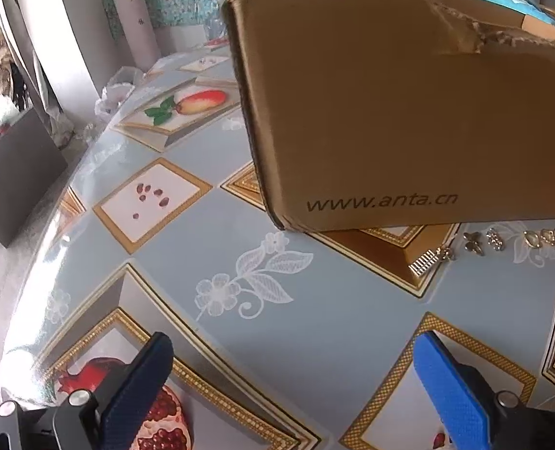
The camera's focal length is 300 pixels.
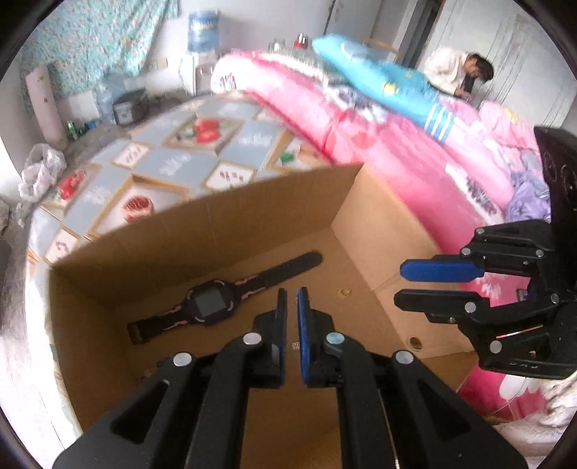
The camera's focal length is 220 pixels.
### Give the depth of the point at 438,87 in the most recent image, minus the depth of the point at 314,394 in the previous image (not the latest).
84.5 cm

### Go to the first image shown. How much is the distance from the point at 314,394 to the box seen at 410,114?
11.6 cm

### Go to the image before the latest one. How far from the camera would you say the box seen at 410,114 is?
10.1 cm

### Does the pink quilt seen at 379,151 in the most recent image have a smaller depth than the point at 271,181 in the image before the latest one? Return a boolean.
false

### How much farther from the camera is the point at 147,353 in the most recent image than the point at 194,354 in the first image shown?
4.8 cm

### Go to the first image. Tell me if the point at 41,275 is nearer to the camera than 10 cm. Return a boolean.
false

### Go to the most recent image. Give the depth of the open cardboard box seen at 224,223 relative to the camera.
17.9 cm

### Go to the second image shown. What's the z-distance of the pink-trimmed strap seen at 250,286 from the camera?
22.7 cm

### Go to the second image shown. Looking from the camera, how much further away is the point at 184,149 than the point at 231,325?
12.3 cm

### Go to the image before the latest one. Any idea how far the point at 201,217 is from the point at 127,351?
8.8 cm

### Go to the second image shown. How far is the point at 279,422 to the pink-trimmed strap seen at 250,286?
14.5 cm

